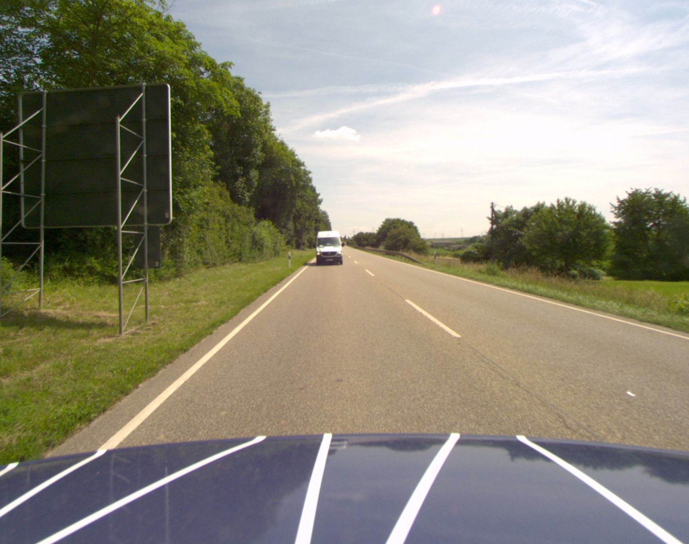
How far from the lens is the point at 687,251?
51369mm

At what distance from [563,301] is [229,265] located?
18403 millimetres

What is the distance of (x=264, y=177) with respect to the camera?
3523 cm

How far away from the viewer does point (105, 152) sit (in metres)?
7.64

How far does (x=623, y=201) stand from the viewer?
2321 inches

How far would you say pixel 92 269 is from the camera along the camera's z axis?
36.7ft

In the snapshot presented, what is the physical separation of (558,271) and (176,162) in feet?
163

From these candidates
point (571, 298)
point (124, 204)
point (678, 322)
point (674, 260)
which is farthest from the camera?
point (674, 260)

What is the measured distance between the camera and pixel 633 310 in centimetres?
1102

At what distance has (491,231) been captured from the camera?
54606 mm

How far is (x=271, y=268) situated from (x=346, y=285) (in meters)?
10.3

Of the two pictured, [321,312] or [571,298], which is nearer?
[321,312]

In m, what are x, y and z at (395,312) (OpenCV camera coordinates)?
(1.22, 0.96, 9.35)

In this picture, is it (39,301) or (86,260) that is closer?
(39,301)

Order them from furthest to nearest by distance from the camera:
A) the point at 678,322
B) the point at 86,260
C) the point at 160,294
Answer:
the point at 160,294 → the point at 86,260 → the point at 678,322

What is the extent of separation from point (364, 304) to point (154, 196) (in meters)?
5.91

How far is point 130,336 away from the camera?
24.4 ft

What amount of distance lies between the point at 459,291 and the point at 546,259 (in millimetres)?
31794

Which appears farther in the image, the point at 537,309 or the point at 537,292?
the point at 537,292

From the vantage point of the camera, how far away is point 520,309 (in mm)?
10283

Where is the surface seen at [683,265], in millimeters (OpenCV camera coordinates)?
(44842, -1003, 52290)

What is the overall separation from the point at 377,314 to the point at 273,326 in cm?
253

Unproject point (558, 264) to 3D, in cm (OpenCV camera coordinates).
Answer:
(2552, -102, 4642)
